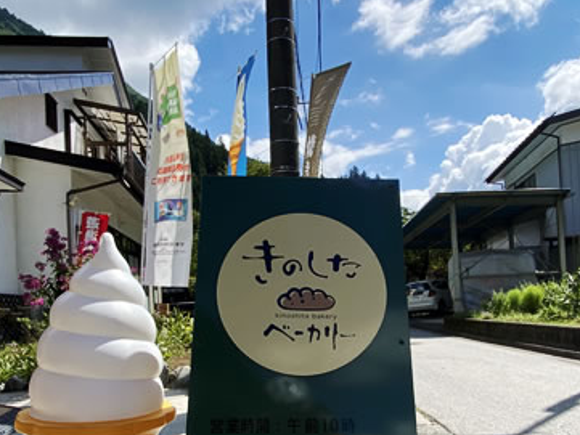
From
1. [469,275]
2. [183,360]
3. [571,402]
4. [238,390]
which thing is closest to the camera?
[238,390]

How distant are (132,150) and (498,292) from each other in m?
11.5

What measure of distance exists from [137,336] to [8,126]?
33.1 ft

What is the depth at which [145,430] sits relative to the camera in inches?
80.8

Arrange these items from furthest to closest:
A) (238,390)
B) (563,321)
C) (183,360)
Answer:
(563,321), (183,360), (238,390)

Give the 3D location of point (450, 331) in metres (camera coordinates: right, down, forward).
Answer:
(4.89, 3.49, 17.62)

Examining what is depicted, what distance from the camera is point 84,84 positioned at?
498 inches

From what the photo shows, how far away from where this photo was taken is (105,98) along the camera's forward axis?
57.3 feet

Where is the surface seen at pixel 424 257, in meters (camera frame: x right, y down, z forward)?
(8.89, 2.74, 38.74)

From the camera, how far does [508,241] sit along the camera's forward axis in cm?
2469

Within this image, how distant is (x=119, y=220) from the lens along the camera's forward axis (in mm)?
19358

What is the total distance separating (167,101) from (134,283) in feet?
20.1

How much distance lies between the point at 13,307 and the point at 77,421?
9.80 meters

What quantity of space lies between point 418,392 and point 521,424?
6.75 feet

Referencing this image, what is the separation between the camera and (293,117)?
4714 millimetres

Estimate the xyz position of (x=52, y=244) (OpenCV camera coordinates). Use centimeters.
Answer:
(-351, 45, 900)

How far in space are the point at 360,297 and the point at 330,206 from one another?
1.15 ft

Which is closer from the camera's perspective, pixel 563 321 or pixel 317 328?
pixel 317 328

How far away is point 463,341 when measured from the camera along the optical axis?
14.5 m

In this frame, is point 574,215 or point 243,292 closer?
point 243,292

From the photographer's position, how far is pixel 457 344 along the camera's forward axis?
44.3ft

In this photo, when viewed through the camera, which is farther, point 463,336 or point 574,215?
point 574,215

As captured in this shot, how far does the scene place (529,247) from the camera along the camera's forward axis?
19.9 meters
